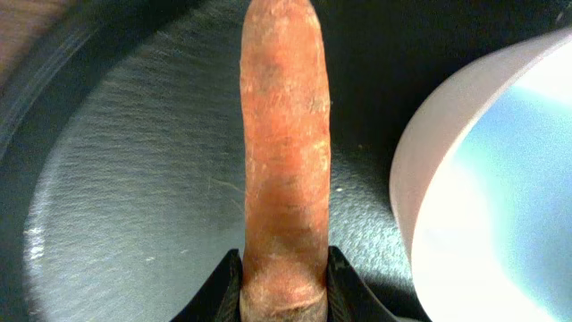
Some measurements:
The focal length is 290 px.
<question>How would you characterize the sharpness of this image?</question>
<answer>Somewhat soft and blurry.</answer>
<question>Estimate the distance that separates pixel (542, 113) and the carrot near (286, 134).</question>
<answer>4.6 in</answer>
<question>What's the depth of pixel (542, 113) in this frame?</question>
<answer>4.8 in</answer>
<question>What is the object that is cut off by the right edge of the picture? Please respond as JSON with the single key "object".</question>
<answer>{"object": "white rounded dish with a pale blue interior"}</answer>
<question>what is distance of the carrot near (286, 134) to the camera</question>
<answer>3.0 in</answer>
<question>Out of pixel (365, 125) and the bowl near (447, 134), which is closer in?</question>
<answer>the bowl near (447, 134)</answer>
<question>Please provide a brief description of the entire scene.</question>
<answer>An elongated orange object resembling a carrot is positioned at the gripper, above a dark, round, shiny surface. A white, rounded piece of dishware with a pale blue interior is partly visible at the right, and a brown surface appears in the upper left corner.</answer>
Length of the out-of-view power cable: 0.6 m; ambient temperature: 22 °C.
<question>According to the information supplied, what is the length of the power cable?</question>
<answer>The power cable is 0.6 m long.</answer>
